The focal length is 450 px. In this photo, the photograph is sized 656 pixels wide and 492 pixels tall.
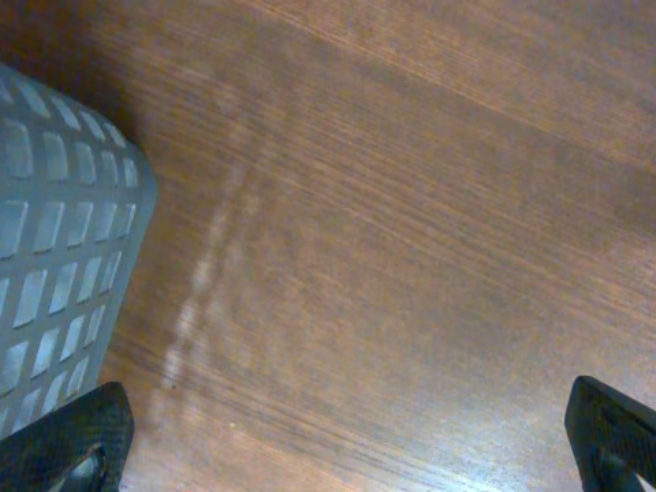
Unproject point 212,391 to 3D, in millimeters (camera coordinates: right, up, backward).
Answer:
(-84, -106, -328)

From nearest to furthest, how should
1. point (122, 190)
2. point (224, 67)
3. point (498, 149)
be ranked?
point (122, 190)
point (498, 149)
point (224, 67)

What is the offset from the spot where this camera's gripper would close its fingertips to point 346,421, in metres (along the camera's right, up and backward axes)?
(0.009, -0.091, -0.219)

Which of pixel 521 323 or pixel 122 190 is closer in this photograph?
pixel 122 190

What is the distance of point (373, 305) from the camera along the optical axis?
12.00 inches

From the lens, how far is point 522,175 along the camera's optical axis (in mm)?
283

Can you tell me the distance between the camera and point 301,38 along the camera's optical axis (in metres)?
0.298

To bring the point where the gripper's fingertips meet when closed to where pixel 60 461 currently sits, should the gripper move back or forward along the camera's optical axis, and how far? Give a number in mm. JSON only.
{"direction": "back", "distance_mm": 19}

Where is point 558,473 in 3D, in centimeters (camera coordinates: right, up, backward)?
(15.9, -15.7, -29.4)

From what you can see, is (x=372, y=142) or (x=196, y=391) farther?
(x=196, y=391)

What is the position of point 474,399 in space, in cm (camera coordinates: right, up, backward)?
(10.1, -10.6, -29.9)

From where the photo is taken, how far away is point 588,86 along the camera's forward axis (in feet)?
0.895

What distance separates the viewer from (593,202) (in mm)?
278

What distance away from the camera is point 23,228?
0.189m

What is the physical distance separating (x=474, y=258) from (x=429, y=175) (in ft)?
0.208

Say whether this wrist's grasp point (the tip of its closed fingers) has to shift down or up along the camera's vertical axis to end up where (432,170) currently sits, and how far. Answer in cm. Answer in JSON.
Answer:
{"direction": "up", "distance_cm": 8.4}

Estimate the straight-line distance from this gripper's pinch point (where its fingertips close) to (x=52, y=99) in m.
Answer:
0.210

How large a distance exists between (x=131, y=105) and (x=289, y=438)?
0.262 meters

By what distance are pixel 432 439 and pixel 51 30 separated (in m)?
0.396

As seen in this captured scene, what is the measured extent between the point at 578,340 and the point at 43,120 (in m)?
0.325

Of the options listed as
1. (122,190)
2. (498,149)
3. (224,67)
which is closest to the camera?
(122,190)

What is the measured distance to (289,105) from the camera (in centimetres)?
30.3

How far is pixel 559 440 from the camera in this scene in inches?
11.52

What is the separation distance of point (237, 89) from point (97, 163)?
0.373 feet

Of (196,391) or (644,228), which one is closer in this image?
(644,228)

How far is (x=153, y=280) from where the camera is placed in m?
0.328
